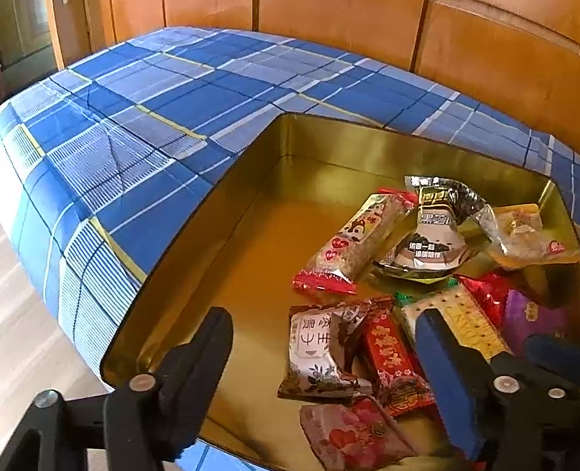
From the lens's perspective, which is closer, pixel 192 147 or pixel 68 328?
pixel 68 328

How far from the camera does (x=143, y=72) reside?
52.3 cm

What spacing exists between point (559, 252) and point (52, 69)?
3.378m

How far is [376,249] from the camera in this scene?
246mm

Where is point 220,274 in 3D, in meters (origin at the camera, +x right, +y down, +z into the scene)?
(-0.051, 0.029, 0.251)

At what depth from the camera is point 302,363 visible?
178 mm

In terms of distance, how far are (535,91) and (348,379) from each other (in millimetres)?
534

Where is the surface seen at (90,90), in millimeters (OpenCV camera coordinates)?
(-343, -237, 487)

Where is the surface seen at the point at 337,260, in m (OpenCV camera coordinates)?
(0.030, 0.016, 0.222)

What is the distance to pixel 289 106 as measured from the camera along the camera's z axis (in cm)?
42.5

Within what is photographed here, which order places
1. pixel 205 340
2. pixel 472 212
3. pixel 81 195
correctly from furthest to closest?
1. pixel 81 195
2. pixel 472 212
3. pixel 205 340

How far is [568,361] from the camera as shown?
0.126m

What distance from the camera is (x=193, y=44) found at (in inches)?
24.39

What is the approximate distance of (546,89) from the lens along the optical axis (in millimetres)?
406

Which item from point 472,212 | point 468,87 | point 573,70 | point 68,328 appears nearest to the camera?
point 472,212

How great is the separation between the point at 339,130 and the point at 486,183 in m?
0.148

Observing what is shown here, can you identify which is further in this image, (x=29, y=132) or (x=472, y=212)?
(x=29, y=132)

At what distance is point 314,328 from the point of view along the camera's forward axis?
0.187 m

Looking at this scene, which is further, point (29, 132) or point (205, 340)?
point (29, 132)

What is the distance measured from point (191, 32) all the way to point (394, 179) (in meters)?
0.639

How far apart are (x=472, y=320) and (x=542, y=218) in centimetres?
15.7

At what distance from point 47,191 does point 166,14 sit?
0.790 metres

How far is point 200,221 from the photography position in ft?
0.760
